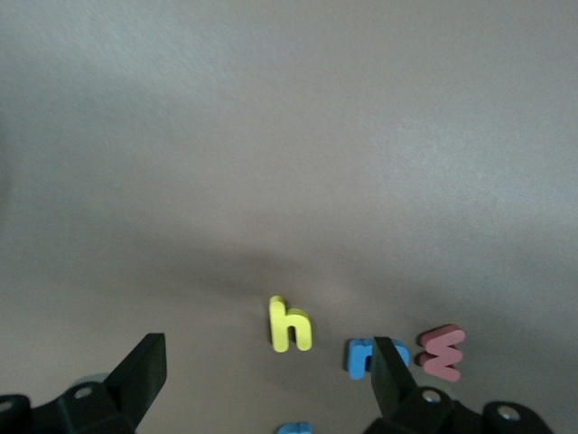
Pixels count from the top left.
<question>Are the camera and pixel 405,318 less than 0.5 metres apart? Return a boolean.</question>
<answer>True</answer>
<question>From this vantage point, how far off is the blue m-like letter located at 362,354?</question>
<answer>0.215 metres.</answer>
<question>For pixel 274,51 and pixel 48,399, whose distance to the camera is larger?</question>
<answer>Pixel 48,399.</answer>
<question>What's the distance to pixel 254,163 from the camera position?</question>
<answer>0.197 metres.</answer>
